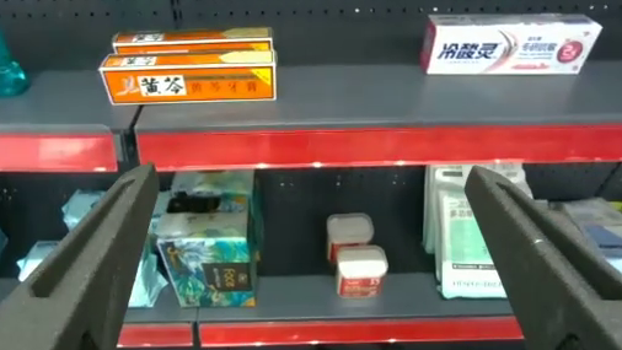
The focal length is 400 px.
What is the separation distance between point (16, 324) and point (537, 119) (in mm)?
457

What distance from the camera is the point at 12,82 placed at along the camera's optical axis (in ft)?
1.515

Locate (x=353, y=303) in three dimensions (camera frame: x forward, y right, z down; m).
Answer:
(0.720, 0.076, 0.232)

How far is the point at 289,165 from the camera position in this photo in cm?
41.7

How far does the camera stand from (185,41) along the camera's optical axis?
46.9 cm

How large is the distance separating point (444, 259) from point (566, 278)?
0.674m

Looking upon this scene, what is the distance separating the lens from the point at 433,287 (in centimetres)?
74.7

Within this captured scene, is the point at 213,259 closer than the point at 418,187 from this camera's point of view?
Yes

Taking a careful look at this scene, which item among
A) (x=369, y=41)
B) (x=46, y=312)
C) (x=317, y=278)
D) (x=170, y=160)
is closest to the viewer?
(x=46, y=312)

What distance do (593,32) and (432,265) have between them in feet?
1.523

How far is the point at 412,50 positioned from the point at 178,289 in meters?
0.519

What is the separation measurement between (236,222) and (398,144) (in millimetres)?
290

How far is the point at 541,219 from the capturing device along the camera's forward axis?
0.343 ft

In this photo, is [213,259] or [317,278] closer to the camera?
[213,259]

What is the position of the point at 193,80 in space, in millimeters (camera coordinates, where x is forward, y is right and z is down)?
(433, -126, -101)

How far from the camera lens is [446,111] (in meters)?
0.431

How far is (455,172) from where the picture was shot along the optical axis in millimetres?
803

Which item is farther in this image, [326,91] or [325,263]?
[325,263]

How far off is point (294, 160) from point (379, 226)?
47.0 centimetres

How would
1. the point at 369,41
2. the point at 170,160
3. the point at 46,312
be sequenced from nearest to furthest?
the point at 46,312 < the point at 170,160 < the point at 369,41

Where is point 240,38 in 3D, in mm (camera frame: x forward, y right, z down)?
(476, -83, -159)

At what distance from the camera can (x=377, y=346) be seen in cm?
102.5

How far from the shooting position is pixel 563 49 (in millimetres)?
488
